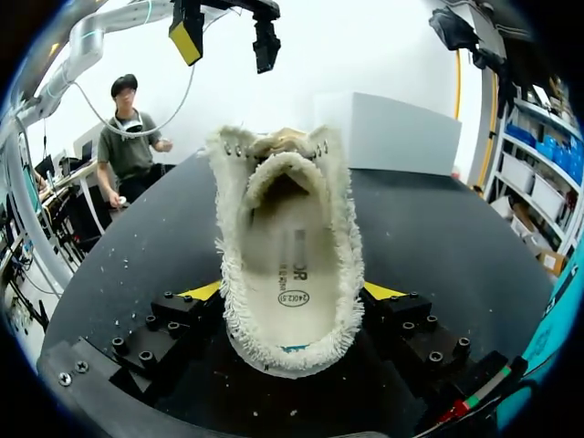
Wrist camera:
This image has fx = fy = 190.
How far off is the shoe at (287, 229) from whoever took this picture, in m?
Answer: 0.135 m
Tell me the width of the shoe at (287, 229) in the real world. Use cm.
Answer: 7.2 cm
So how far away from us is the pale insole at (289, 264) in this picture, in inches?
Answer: 4.6 in
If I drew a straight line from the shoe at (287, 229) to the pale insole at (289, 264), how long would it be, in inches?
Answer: 1.1 in
